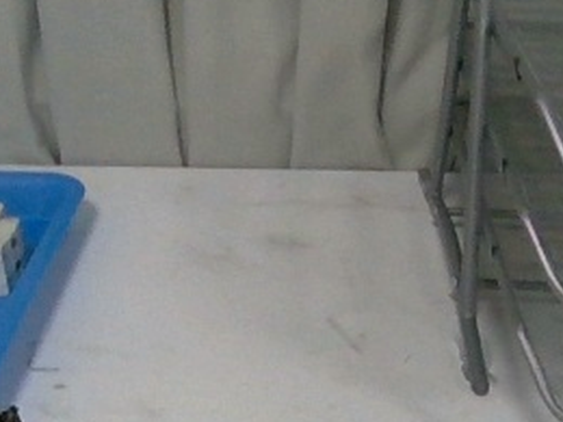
line length the spot at [505, 178] to the spot at [31, 35] (cm) = 40.1
line length the spot at [267, 388] to the spot at [202, 275] (cm) = 12.6
line length the spot at [163, 416] to the spot at [332, 208] (cm) = 26.2
measured depth of the spot at [494, 420] (cm) = 47.6
